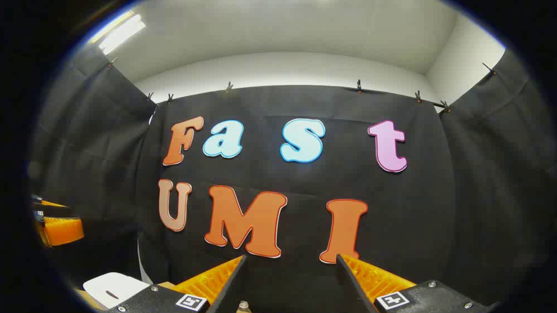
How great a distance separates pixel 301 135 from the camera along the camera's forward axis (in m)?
0.757

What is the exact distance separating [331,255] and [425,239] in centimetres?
41.5

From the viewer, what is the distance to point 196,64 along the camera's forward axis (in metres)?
1.602

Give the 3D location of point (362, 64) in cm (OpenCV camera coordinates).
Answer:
(75.4, -102.5, 135.7)

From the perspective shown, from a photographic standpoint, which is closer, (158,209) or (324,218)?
(324,218)

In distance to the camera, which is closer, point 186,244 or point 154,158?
point 186,244

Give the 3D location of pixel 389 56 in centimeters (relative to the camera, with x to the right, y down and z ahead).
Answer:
(114.1, -130.5, 137.5)

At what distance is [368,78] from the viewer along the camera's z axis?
1.250 meters

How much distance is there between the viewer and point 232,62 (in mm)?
1483

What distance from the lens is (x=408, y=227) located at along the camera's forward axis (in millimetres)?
511

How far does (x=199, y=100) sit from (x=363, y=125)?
0.935 m

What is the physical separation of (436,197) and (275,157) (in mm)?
739

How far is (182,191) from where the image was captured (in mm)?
766

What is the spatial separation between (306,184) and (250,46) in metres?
1.727

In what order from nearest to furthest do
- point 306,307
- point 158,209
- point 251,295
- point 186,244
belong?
point 306,307
point 251,295
point 186,244
point 158,209

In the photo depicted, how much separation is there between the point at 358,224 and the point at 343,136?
0.414 m

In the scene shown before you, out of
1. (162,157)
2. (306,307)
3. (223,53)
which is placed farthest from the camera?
(223,53)

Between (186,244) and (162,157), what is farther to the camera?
(162,157)

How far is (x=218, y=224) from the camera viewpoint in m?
0.673

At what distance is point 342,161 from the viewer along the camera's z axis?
2.246 feet

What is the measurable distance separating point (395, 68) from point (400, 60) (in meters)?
0.258

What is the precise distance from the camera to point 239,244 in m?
0.623

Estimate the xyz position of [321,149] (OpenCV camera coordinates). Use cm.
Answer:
(17.5, -3.6, 72.1)
